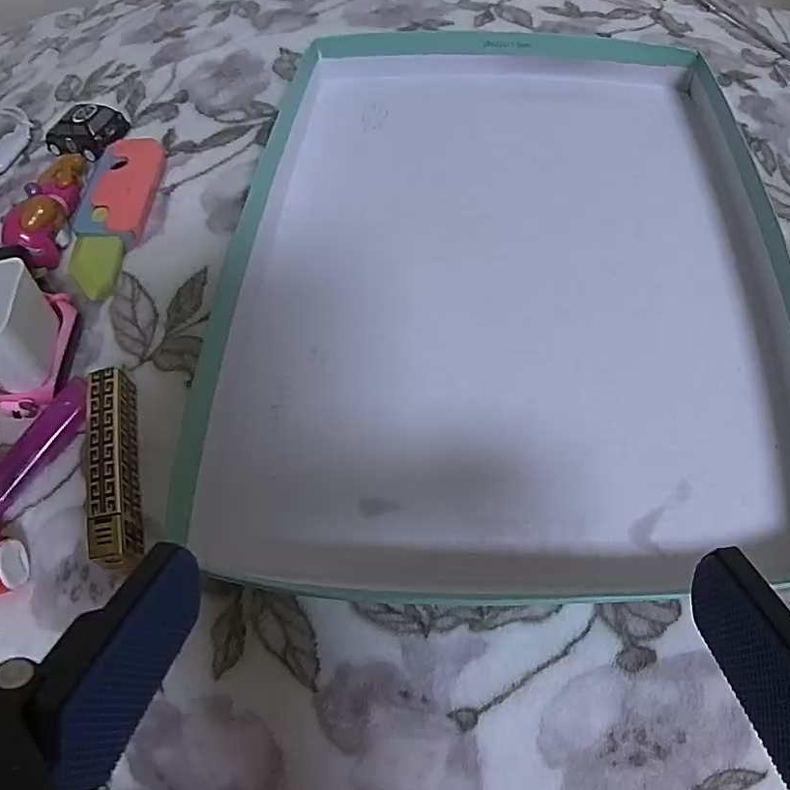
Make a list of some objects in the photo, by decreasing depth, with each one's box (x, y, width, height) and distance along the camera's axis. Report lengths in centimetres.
- black toy car: [45, 103, 86, 58], 29.7 cm
- pink toy: [1, 154, 86, 117], 24.9 cm

